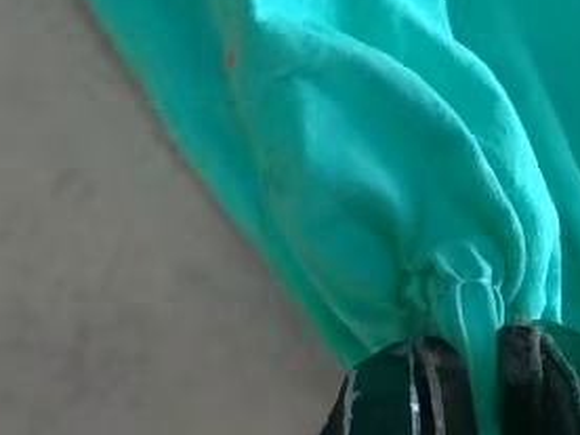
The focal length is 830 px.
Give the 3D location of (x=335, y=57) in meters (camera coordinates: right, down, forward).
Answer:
(0.006, -0.020, 0.104)

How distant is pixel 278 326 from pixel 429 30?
0.046 metres

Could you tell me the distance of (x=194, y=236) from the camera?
0.393 ft

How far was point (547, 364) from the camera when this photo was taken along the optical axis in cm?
8.0

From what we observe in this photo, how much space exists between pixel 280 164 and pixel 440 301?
0.029m

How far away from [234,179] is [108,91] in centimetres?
2.2

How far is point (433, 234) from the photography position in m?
0.098

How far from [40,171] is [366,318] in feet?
0.165

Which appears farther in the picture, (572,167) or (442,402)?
(572,167)

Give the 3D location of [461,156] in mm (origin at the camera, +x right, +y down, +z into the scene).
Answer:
(21, -7, 99)

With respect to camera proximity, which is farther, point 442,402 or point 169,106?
point 169,106

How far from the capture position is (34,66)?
0.122 meters

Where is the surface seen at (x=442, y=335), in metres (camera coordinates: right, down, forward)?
(0.017, 0.013, 0.091)

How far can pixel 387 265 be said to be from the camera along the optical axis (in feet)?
0.337

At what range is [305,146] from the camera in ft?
0.345

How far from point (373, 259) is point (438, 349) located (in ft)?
0.070

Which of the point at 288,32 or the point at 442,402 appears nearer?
the point at 442,402

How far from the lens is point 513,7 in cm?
12.1

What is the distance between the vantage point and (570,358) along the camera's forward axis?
78 millimetres

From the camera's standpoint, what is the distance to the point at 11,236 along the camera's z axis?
117mm
